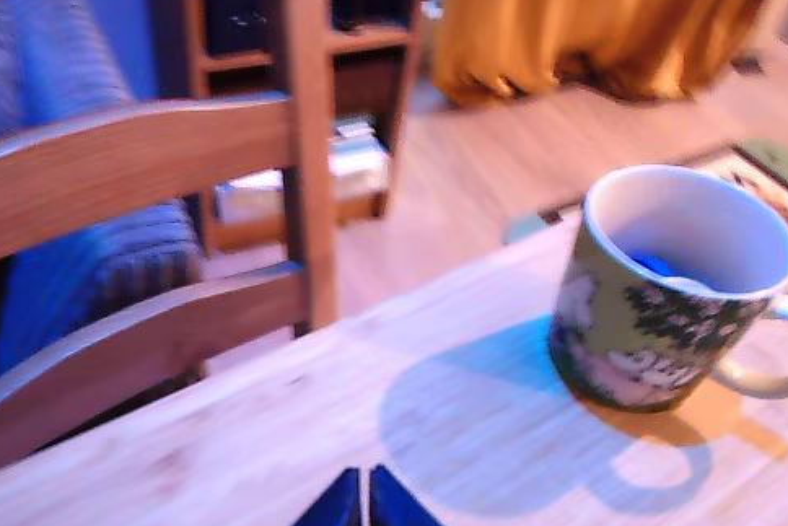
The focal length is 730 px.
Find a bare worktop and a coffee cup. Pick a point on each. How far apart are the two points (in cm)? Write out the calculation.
Bare worktop: pixel (217, 486), depth ≈ 29.1 cm
Coffee cup: pixel (671, 297), depth ≈ 27.4 cm
Gap across the image ≈ 18.7 cm
Depth gap = 29.1 − 27.4 = 1.7 cm
Distance = √(gap across the image² + depth gap²) = √(18.7² + 1.7²) = 18.8 cm
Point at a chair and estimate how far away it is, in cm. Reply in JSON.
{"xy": [87, 223], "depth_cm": 43.5}
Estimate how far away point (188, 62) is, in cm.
113.2
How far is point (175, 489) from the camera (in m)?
0.29
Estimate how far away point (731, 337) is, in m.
0.29
